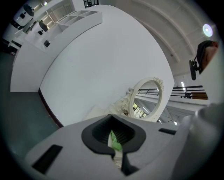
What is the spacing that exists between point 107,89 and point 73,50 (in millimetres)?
763

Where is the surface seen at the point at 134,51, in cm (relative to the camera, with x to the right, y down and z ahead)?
(33.8, -56.5, 64.8)

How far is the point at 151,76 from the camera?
2.183ft

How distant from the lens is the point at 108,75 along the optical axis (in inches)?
23.92

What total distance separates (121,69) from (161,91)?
2.308 feet

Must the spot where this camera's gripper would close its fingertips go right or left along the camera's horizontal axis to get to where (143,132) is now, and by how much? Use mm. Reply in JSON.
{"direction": "right", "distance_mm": 28}

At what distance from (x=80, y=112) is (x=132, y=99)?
25.05 inches

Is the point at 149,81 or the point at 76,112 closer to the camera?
the point at 76,112

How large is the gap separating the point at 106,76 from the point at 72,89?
442 mm

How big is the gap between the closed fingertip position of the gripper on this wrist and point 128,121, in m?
0.039

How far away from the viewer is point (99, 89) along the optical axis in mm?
595

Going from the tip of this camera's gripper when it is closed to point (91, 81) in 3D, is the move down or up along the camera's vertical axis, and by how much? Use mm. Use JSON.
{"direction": "up", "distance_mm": 142}

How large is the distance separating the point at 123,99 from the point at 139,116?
0.357 meters

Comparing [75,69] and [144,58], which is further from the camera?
[144,58]

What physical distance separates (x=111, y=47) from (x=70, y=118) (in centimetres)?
110.1

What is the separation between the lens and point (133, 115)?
0.583 meters

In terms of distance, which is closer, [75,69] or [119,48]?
[75,69]

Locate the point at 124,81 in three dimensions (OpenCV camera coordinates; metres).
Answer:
(0.153, -0.088, 0.626)

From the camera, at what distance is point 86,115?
1.843ft

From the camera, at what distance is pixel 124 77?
62.5 centimetres

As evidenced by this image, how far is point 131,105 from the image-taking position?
0.578 m

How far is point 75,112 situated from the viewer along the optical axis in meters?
0.545

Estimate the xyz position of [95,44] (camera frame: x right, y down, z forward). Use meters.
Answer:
(-0.235, -0.647, 0.603)

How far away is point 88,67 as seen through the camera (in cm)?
58.7

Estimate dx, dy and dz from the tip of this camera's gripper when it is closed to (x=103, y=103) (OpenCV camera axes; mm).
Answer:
(-109, 111, 487)
